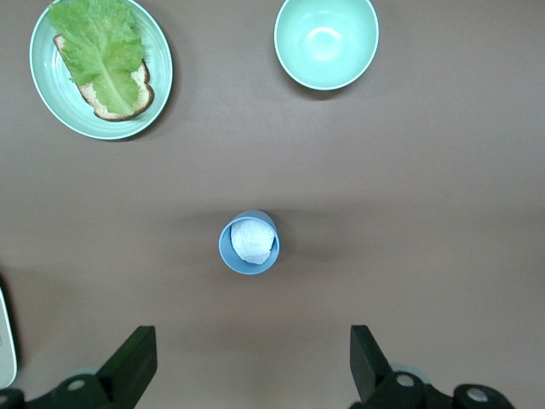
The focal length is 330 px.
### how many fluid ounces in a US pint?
A US pint is 16 US fluid ounces.

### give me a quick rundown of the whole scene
Looking down at a plain grey-brown surface with a mint plate holding bread and a green leaf, an empty mint bowl, and a small blue cup with something white in it. Two dark gripper fingers show at the bottom, and part of a white object is cut off at the left edge.

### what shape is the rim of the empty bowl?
round

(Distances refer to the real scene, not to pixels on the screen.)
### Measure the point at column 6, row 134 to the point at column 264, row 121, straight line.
roughly 39.7 cm

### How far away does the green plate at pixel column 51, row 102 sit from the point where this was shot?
It's 47.3 cm away.

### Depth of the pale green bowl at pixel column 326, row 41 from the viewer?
That's 46.5 cm.

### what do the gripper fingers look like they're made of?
black plastic or coated metal

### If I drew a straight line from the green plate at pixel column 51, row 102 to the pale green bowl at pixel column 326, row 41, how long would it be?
Roughly 40.5 cm in a straight line.

